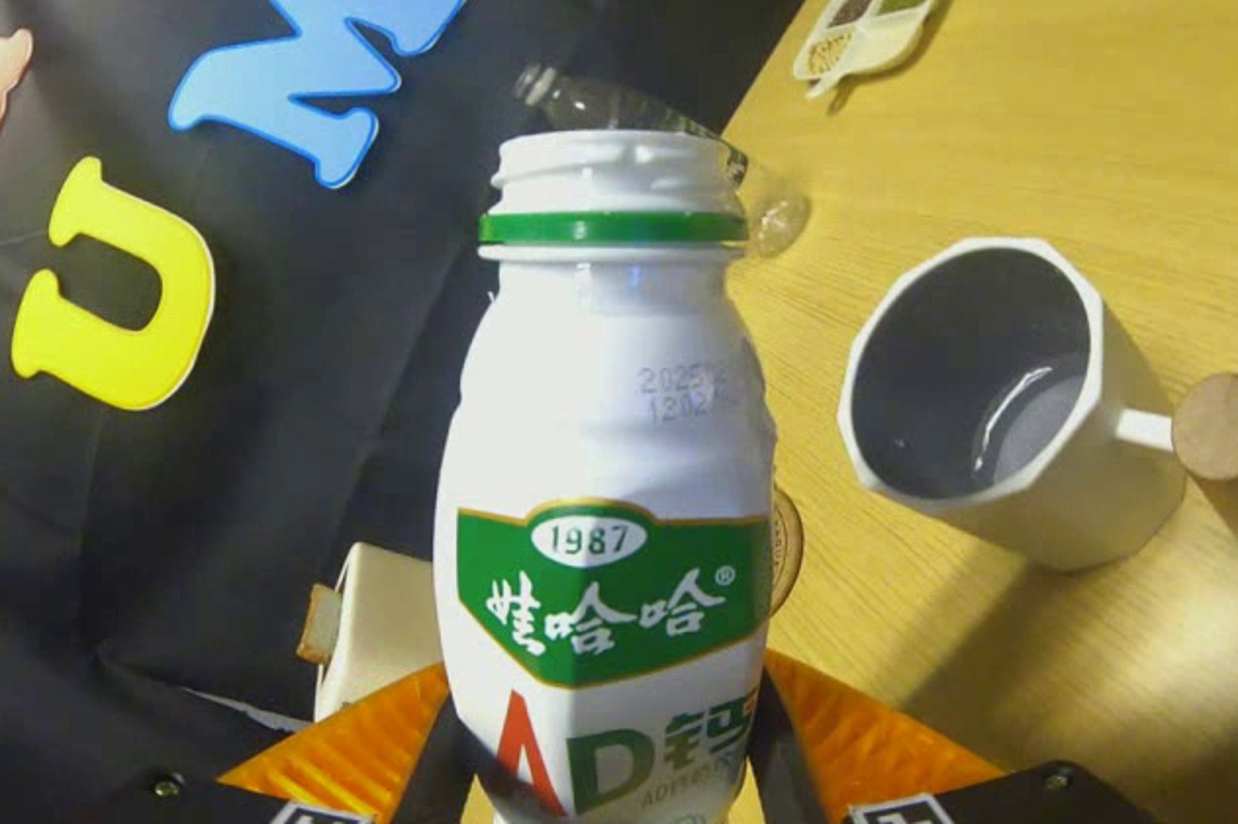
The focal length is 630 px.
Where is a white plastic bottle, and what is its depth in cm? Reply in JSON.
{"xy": [606, 503], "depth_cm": 7.8}
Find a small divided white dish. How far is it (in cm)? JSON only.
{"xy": [874, 20], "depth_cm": 42.6}
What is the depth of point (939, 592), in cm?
20.6
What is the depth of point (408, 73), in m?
0.608
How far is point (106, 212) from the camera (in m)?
0.527
